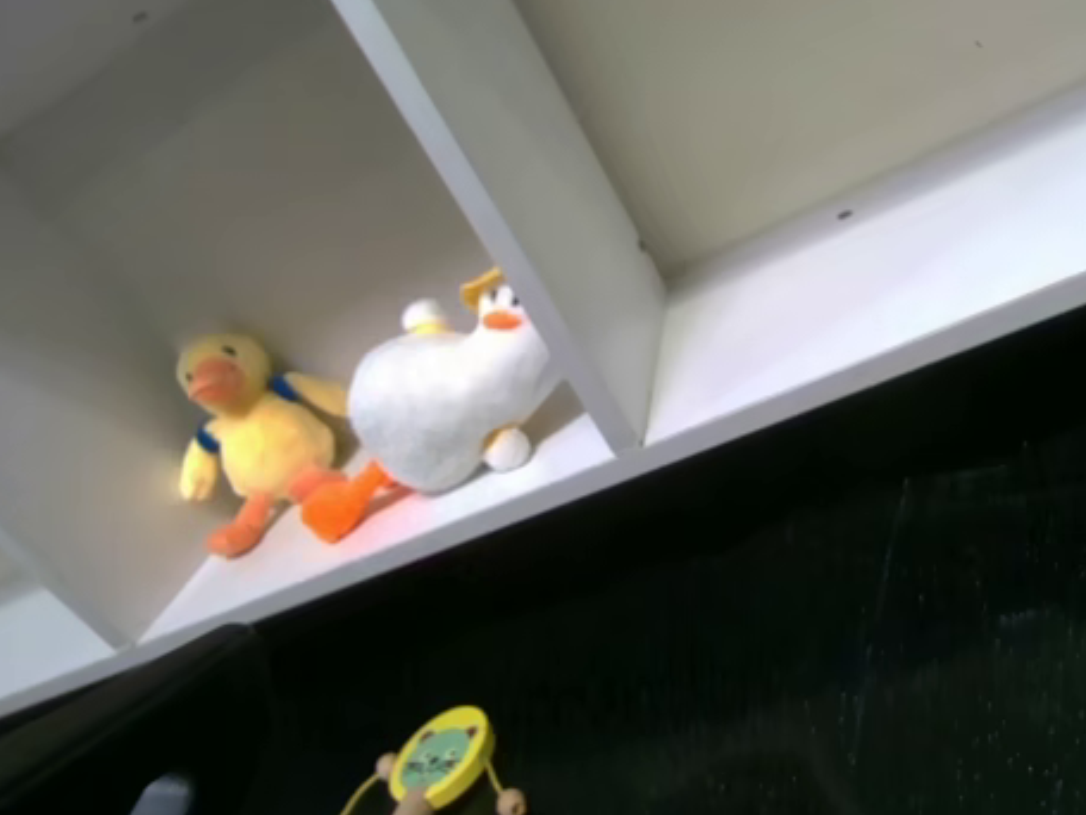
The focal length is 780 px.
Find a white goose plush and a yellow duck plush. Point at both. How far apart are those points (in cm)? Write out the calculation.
White goose plush: at (446, 389), depth ≈ 35.2 cm
Yellow duck plush: at (267, 437), depth ≈ 47.4 cm
Gap in the image plane ≈ 14.2 cm
Depth gap = 47.4 - 35.2 = 12.2 cm
Straight-line distance = sqrt(gap in the image plane^2 + depth gap^2) = sqrt(14.2^2 + 12.2^2) = 18.7 cm
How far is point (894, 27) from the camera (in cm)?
42.0
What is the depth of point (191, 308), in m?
0.500
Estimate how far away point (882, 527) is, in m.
0.350
